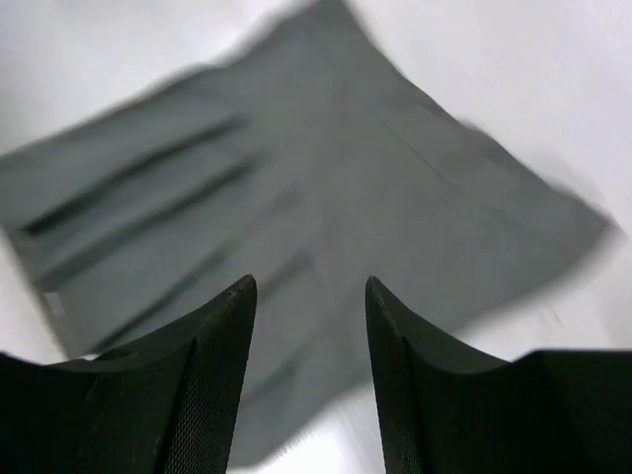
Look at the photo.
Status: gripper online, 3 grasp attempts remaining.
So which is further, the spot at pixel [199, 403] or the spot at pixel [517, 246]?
spot at pixel [517, 246]

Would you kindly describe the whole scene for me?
A blurry, dark piece of cloth with several folds on its left side is spread out on a light, plain surface. Two dark gripper fingers reach in from the bottom edge of the view, with a gap between them.

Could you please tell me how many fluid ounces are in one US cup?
There are 8 US fluid ounces in one US cup.

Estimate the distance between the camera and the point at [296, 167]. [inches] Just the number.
14.1

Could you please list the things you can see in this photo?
I can see a piece of dark grey fabric, a pale surface beneath it, and two black gripper fingers.

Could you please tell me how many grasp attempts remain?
3 grasp attempts.

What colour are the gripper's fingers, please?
The gripper's fingers are black.

